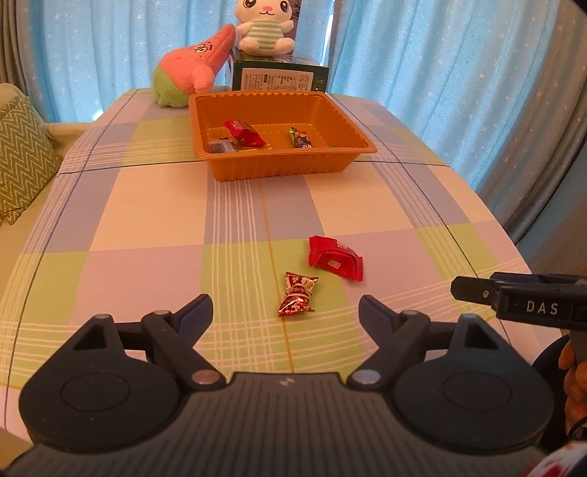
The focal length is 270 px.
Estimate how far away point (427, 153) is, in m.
0.566
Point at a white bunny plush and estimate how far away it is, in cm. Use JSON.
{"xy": [264, 27], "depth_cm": 43.6}
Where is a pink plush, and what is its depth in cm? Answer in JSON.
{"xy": [191, 69], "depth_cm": 48.5}
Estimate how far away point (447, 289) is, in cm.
30.0
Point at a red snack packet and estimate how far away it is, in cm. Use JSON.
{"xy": [336, 257], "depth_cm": 28.8}
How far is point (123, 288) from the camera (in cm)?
24.1
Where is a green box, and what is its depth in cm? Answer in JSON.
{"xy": [280, 79], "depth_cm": 49.9}
